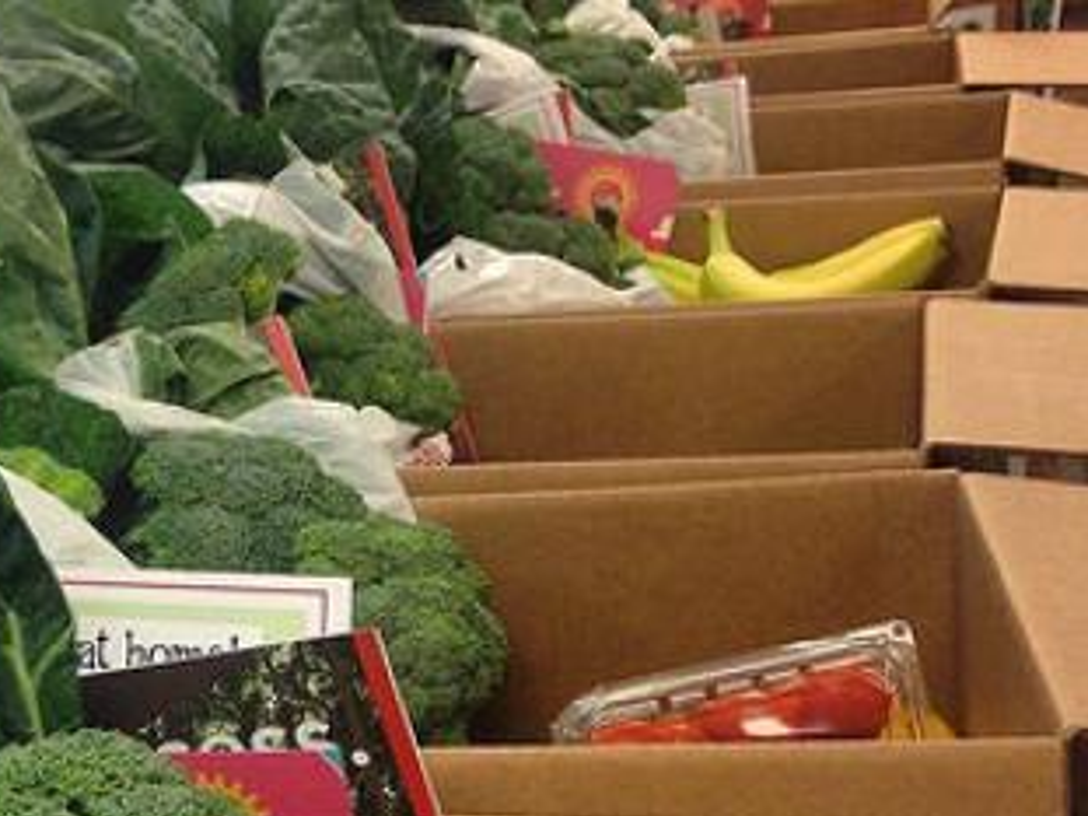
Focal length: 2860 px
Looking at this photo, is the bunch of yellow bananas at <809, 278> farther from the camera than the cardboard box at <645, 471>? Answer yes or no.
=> Yes.
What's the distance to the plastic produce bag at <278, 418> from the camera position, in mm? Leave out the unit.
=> 1143
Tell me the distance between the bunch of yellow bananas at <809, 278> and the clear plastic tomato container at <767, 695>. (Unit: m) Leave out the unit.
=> 0.500
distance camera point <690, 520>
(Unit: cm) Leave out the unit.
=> 114.2
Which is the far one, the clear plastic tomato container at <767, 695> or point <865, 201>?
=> point <865, 201>
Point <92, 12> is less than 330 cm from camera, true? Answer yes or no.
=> Yes.
